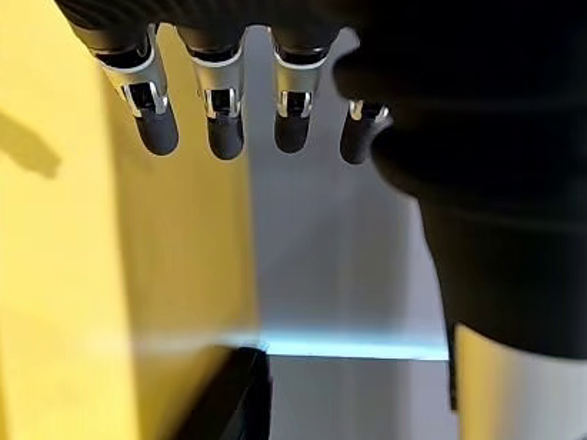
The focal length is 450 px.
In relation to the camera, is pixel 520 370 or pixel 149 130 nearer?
pixel 520 370

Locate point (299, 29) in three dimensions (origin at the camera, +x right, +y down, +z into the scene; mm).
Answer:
(1, -47, 115)

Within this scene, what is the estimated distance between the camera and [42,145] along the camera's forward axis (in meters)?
0.177

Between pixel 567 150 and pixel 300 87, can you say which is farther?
pixel 300 87

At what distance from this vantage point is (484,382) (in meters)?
0.066

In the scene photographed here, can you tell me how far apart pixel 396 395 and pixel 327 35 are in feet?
2.353

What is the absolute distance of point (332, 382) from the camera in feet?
2.455

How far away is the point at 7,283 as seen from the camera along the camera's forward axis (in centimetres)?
15.2

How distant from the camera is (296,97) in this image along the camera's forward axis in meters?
0.174

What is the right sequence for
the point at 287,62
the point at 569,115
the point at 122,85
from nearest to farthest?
the point at 569,115 < the point at 122,85 < the point at 287,62

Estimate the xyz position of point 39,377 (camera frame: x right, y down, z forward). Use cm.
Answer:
(-10.2, 6.3, 16.6)

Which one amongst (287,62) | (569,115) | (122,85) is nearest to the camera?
(569,115)

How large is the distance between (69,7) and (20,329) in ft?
0.394

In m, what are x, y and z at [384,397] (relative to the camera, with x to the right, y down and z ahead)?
(0.151, 0.297, 0.745)

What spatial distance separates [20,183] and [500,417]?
169 millimetres

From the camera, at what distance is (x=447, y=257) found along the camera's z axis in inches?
2.51

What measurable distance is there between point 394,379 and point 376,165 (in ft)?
2.434

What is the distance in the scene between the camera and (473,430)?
69mm

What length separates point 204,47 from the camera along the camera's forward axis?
0.446 ft

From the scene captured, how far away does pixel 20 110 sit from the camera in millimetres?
164

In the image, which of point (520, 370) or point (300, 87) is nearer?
point (520, 370)
